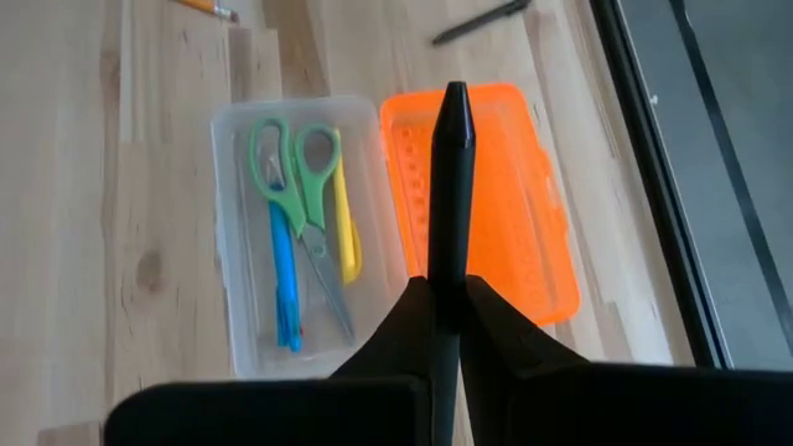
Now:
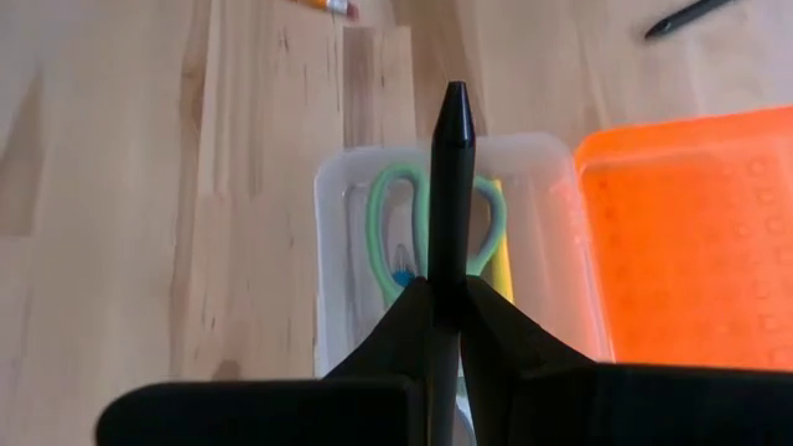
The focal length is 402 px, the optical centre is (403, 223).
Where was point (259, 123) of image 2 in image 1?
[166, 92]
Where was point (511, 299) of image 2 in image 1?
[346, 200]
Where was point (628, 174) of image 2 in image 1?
[420, 125]
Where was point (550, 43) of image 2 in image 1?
[373, 44]
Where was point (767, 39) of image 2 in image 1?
[504, 48]
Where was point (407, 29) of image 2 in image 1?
[274, 31]
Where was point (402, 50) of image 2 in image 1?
[271, 45]
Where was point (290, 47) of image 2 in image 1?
[188, 39]
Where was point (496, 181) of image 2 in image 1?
[335, 128]
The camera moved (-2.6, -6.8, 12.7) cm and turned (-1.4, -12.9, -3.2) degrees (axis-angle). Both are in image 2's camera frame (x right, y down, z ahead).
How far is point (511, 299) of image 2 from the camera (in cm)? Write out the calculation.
Same point in image 1: (346, 200)
Lens distortion: small
Corrected for the turn = (346, 200) rotated by (1.4, 12.9, 3.2) degrees = (439, 190)
Shift in y = 190 - 299 = -109 px
Pixels from centre = 190 - 223 = -33 px
Depth = (focal length × move down - pixels from centre × move ahead) / shift = (402 × (-6.8) - (-33) × 12.7) / (-109) = (-2733.6 - (-419.1)) / (-109) = -2314.5 / (-109) = 21.2 cm
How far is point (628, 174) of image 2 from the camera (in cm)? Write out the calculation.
Same point in image 1: (420, 125)
Lens distortion: small
Corrected for the turn = (420, 125) rotated by (1.4, 12.9, 3.2) degrees = (520, 114)
Shift in x = 520 - 628 = -108 px
Pixels from centre = 520 - 403 = 117 px
Depth = (focal length × move right - pixels from centre × move ahead) / shift = (402 × (-2.6) - 117 × 12.7) / (-108) = (-1045.2 - 1485.9) / (-108) = -2531.1 / (-108) = 23.4 cm
